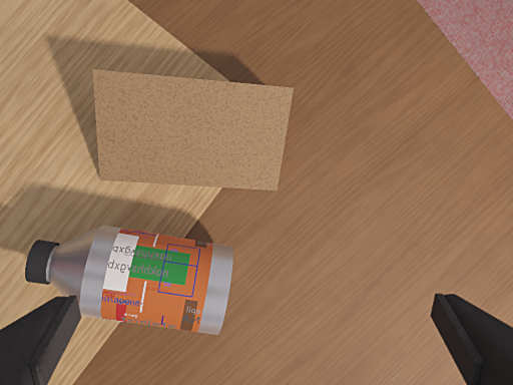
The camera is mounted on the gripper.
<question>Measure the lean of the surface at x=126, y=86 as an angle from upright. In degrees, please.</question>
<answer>59 degrees</answer>
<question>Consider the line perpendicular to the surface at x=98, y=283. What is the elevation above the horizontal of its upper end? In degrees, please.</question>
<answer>87 degrees</answer>
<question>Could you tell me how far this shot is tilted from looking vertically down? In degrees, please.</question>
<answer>8 degrees</answer>
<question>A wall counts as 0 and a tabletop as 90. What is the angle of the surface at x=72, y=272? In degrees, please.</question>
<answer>54 degrees</answer>
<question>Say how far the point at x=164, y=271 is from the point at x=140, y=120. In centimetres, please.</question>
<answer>11 cm</answer>
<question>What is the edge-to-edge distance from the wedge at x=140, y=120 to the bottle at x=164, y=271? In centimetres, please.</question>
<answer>4 cm</answer>
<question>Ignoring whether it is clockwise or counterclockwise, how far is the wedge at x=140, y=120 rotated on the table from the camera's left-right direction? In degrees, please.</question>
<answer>3 degrees</answer>
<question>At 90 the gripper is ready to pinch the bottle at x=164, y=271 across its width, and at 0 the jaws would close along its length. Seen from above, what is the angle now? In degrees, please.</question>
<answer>11 degrees</answer>
